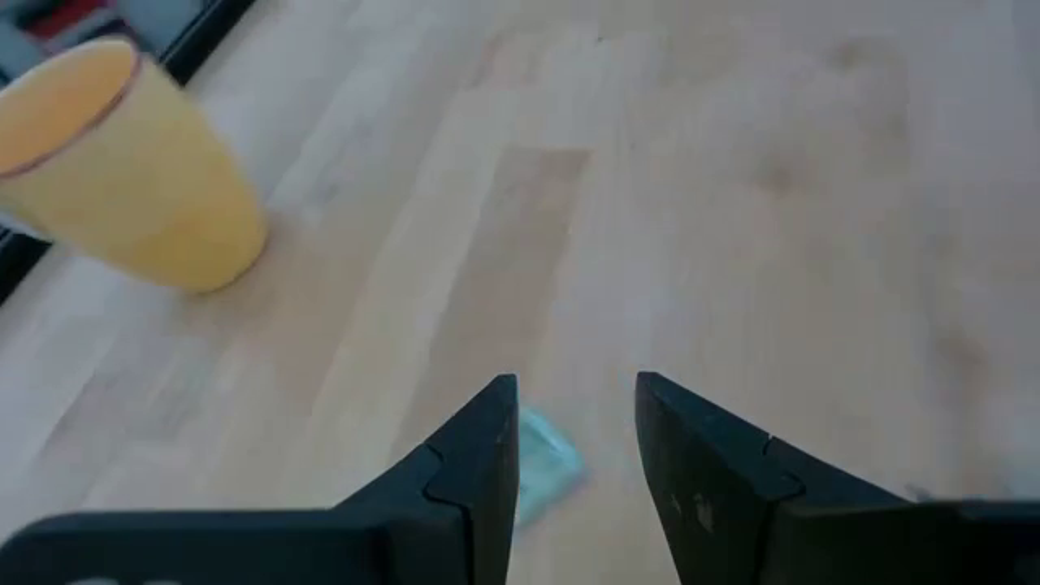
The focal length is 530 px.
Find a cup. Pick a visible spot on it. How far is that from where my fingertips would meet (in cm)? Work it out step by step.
Where the fingertips would meet: at (573, 390), depth ≈ 11.0 cm
Cup: at (124, 184), depth ≈ 21.2 cm
Forward = object depth - fingertip depth = 21.2 - 11.0 = 10.2 cm
Right of the fingertips ≈ -17.3 cm
Down from the fingertips ≈ -6.5 cm
Total distance = √(forward² + right² + down²) = √(10.2² + (-17.3)² + (-6.5)²) = 21.1 cm
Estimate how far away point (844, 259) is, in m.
0.203
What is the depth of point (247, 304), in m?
0.272
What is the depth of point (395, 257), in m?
0.263
